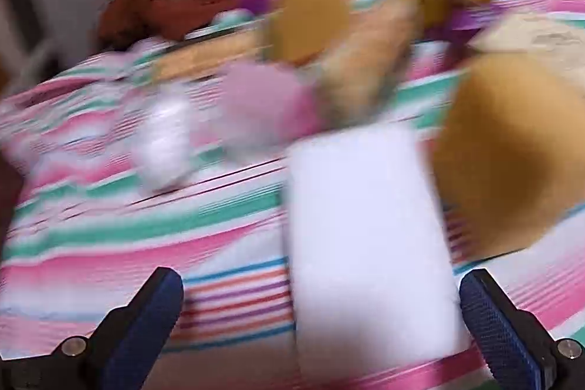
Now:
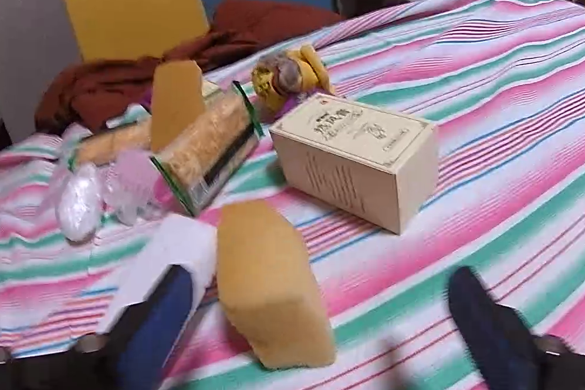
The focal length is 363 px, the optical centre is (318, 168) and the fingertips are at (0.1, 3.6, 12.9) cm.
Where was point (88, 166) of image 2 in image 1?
[174, 85]
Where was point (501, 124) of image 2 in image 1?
out of view
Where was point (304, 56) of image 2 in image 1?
out of view
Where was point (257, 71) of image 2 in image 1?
out of view
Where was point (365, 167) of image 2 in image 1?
out of view
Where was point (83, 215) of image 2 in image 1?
[167, 153]
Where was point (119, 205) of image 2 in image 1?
[225, 140]
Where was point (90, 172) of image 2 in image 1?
[178, 93]
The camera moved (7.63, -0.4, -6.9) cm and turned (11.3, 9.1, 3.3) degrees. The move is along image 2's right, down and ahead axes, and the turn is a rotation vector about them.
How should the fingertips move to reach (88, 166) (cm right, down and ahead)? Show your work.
Same point in image 1: (174, 85)
Lens distortion: too large to triangulate
Depth by eye ≈ 27.4 cm
Right of the camera ≈ -20.4 cm
Down from the camera ≈ -0.2 cm
From the fingertips = (right, down, depth) - fingertips = (-20.4, -0.2, 27.4) - (0.1, 3.6, 12.9) = (-20.5, -3.8, 14.5) cm
Is that point where the fingertips would close? no
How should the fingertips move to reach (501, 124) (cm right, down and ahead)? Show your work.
Same point in image 1: out of view, so can't triangulate
Depth by eye ≈ 27.1 cm
Right of the camera ≈ 15.1 cm
Down from the camera ≈ -3.6 cm
From the fingertips = (right, down, depth) - fingertips = (15.1, -3.6, 27.1) - (0.1, 3.6, 12.9) = (15.0, -7.2, 14.2) cm
Is that point where the fingertips would close? no
